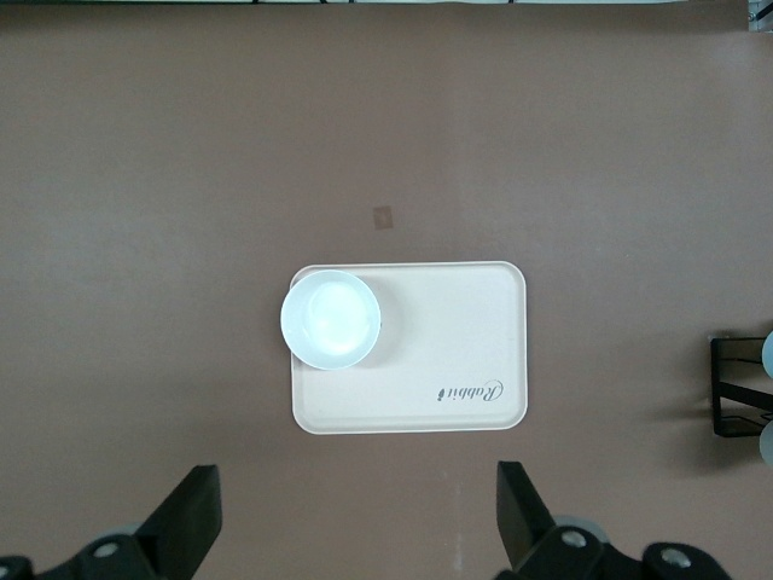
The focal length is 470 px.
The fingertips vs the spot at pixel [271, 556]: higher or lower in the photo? higher
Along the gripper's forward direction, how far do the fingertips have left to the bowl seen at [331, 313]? 17.0 inches
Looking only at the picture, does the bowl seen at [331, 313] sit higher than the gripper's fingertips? yes
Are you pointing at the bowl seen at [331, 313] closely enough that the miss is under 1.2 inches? no
